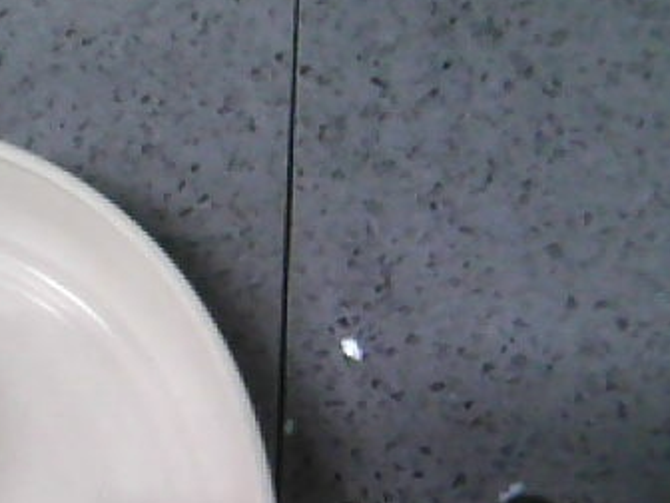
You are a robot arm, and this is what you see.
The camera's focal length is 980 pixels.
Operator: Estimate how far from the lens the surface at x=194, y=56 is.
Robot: Its depth is about 9.0 in.
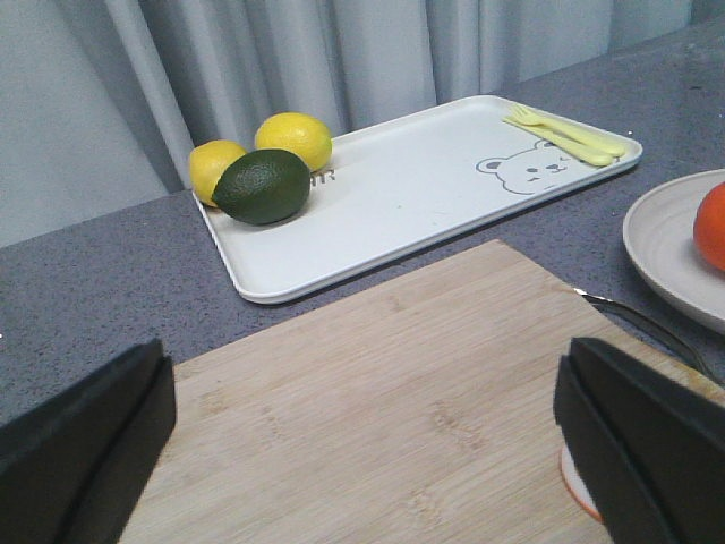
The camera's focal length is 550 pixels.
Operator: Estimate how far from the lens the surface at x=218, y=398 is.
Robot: Its depth is about 12.1 in.
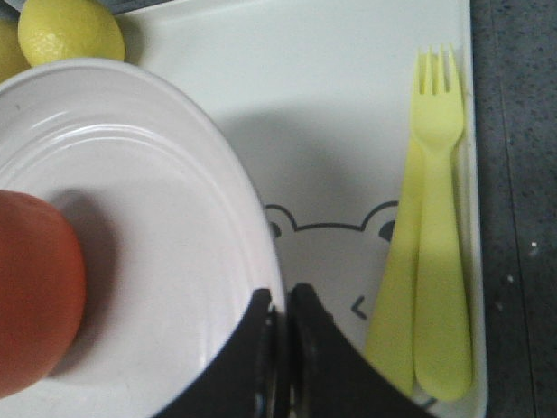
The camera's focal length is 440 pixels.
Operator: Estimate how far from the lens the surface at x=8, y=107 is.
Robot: Its depth is about 6.8 in.
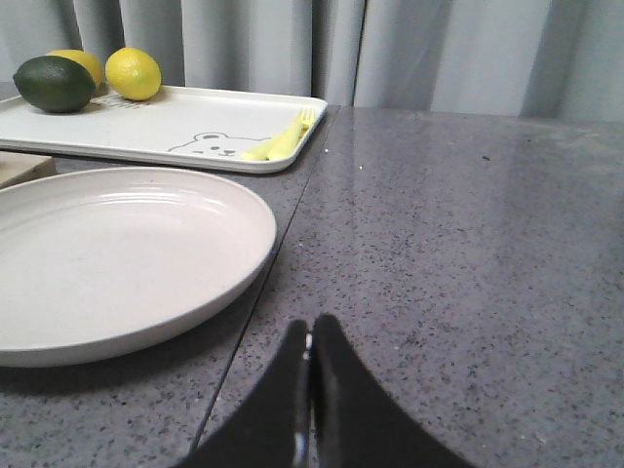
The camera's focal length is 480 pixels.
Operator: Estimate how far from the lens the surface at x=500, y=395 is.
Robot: Its depth is about 8.1 in.
